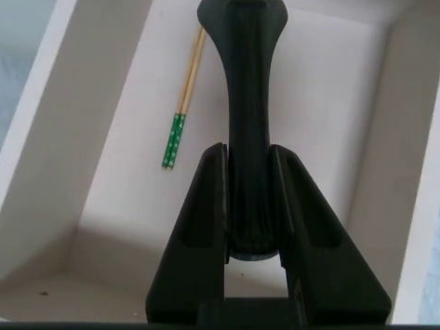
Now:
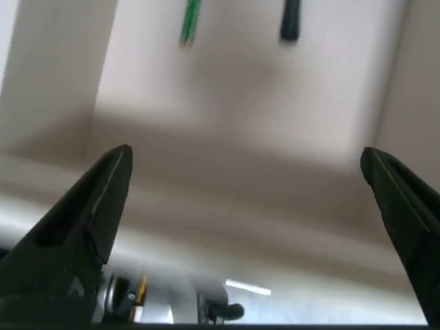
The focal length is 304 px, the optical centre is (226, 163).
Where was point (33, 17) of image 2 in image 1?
[24, 172]
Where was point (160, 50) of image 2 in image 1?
[143, 170]
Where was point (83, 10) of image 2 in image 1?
[73, 148]
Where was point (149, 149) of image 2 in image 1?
[127, 262]
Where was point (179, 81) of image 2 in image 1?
[159, 199]
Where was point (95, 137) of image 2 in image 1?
[77, 249]
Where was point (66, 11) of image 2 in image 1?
[57, 156]
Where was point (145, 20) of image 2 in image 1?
[132, 144]
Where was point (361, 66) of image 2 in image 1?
[327, 191]
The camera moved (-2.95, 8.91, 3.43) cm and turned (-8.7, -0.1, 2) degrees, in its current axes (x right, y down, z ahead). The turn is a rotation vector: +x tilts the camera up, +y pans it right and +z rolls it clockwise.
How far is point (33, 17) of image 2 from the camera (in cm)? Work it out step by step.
In image 1: (24, 172)
Lens distortion: small
Corrected for the turn = (24, 172) rotated by (8.7, 0.1, -2) degrees = (23, 133)
Parallax in y = 133 - 17 = 116 px
Pixels from centre = 133 - 163 = -30 px
Depth = (focal length × move down - pixels from centre × move ahead) / parallax = (304 × 8.91 - (-30) × 3.43) / 116 = (2708.64 - (-102.9)) / 116 = 2811.54 / 116 = 24.2 cm
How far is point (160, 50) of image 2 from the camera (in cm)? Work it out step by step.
In image 1: (143, 170)
Lens distortion: small
Corrected for the turn = (143, 170) rotated by (8.7, 0.1, -2) degrees = (142, 127)
Parallax in y = 127 - 50 = 77 px
Pixels from centre = 127 - 163 = -36 px
Depth = (focal length × move down - pixels from centre × move ahead) / parallax = (304 × 8.91 - (-36) × 3.43) / 77 = (2708.64 - (-123.48)) / 77 = 2832.12 / 77 = 36.8 cm
